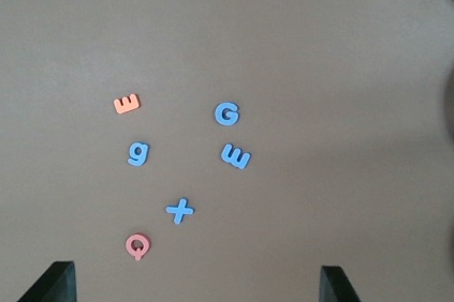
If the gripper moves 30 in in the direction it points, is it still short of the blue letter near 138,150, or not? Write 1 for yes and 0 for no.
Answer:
0
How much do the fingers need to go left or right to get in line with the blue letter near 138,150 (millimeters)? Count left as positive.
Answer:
111
